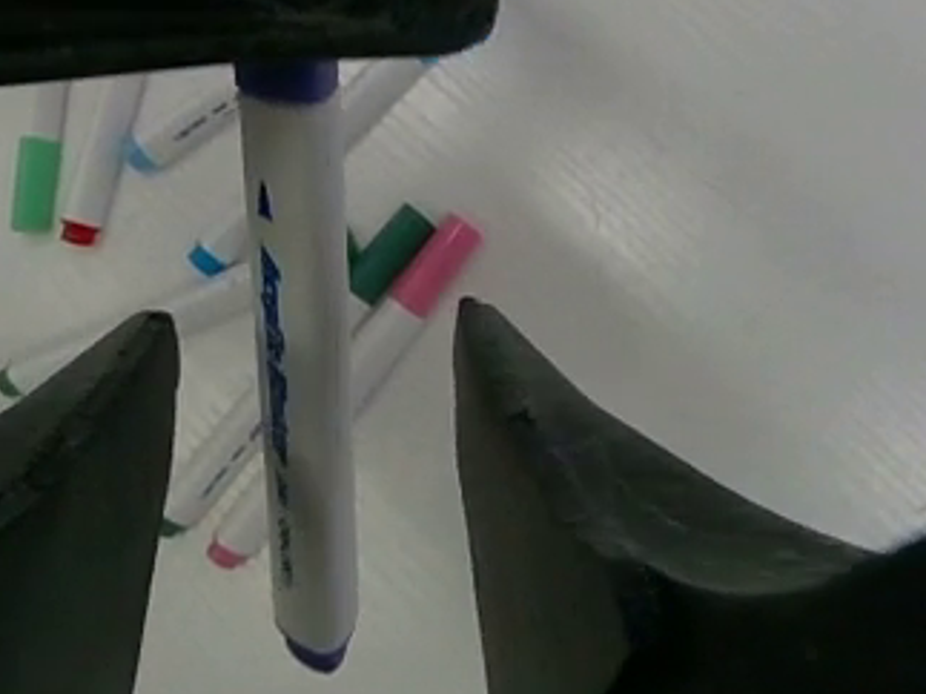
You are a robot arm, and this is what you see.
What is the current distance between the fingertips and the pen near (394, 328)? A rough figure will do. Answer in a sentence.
The gap from the gripper tips to the pen near (394, 328) is around 179 millimeters.
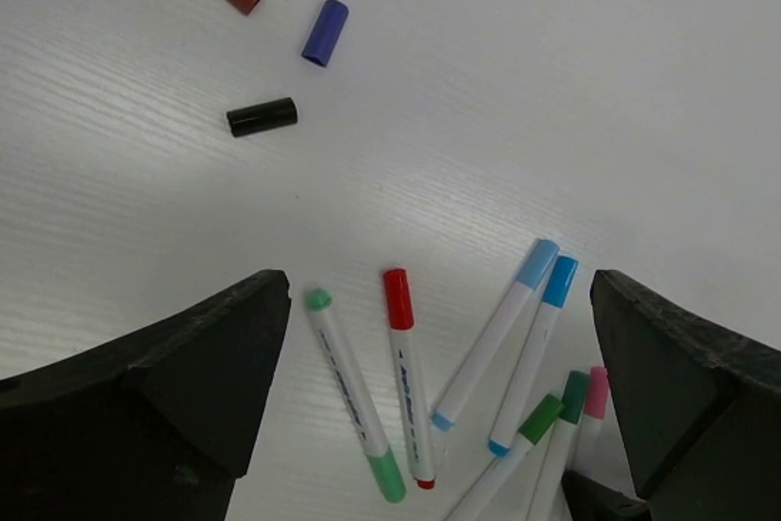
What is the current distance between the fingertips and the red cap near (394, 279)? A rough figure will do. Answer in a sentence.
The gap from the gripper tips to the red cap near (394, 279) is around 140 millimeters.
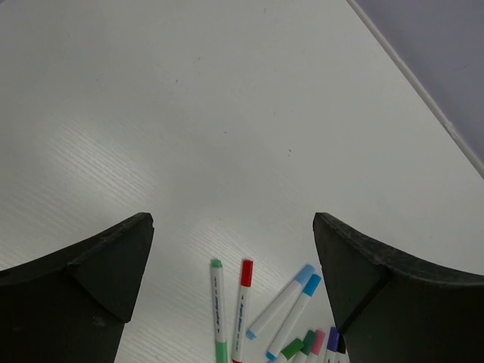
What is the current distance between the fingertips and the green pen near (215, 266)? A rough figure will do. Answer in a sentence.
The gap from the gripper tips to the green pen near (215, 266) is around 209 millimeters.
